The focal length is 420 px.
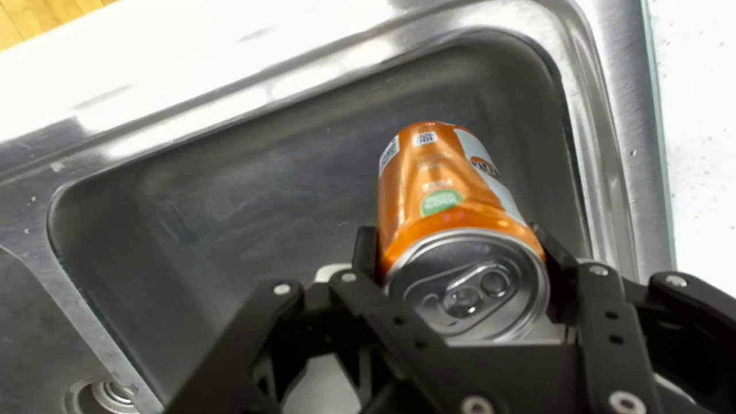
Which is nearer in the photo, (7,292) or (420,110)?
(420,110)

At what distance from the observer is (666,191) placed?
0.27 m

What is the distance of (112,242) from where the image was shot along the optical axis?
347 mm

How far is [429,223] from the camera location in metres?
0.14

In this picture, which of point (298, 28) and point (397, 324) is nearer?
point (397, 324)

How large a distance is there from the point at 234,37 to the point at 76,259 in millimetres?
210

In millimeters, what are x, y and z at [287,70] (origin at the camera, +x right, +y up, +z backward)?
(-49, 77, -244)

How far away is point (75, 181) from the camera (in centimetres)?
28.0

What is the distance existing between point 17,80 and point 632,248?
1.310 ft

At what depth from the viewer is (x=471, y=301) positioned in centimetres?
14.2

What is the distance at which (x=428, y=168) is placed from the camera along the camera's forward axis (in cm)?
16.1

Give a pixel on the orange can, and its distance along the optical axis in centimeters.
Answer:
(442, 172), 15.6 centimeters

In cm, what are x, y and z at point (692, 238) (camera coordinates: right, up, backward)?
(21.7, -2.4, -28.4)

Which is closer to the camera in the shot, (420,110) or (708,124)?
(708,124)

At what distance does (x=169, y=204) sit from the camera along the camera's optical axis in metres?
0.41

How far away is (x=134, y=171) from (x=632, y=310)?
39.2 centimetres

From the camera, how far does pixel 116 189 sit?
0.36m

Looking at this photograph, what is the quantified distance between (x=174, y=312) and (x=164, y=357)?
0.04m
